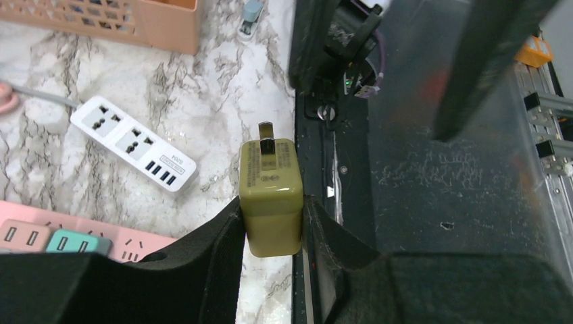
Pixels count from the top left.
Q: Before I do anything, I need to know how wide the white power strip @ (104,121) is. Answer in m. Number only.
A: 0.046
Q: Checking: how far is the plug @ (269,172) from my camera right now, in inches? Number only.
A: 5.0
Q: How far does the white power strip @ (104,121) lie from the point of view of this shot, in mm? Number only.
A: 358
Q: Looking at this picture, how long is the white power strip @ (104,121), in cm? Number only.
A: 16.0
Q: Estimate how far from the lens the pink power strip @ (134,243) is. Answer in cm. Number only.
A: 32.8
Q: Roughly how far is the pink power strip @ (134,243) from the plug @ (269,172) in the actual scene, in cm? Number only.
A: 27.4
